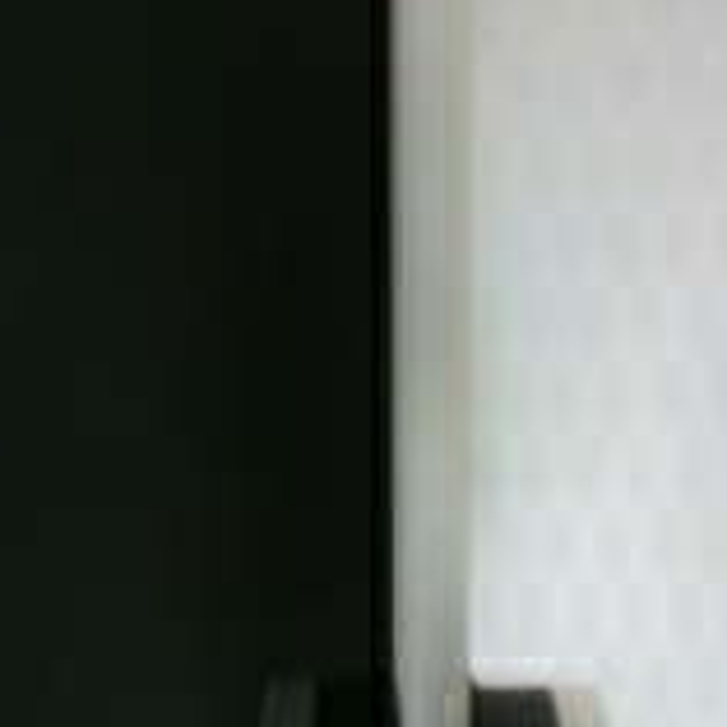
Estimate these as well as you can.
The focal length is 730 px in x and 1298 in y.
What is the depth value of point <43, 303>?
~11.7 centimeters.
Please tell me the depth of point <307, 127> as seen from the camera.
~10.8 centimeters.
Compute the depth of point <99, 386> in camera coordinates.
~11.7 centimeters.
